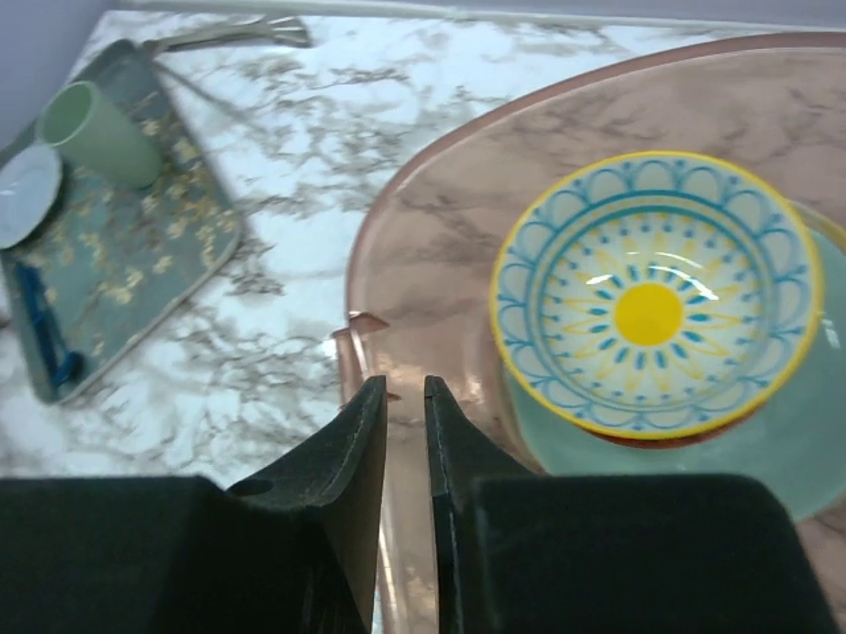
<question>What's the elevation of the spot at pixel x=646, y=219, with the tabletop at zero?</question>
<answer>160 mm</answer>
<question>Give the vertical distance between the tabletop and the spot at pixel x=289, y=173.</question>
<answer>0 mm</answer>
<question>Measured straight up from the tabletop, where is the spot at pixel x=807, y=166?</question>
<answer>0 mm</answer>
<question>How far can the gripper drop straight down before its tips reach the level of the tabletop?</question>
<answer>258 mm</answer>
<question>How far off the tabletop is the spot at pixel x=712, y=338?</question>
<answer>148 mm</answer>
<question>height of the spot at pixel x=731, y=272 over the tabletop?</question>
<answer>157 mm</answer>
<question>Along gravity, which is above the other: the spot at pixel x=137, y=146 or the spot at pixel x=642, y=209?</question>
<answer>The spot at pixel x=642, y=209</answer>
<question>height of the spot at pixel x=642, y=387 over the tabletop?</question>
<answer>148 mm</answer>
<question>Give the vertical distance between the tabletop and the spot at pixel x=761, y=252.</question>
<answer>175 mm</answer>
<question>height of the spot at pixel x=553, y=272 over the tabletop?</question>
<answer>153 mm</answer>
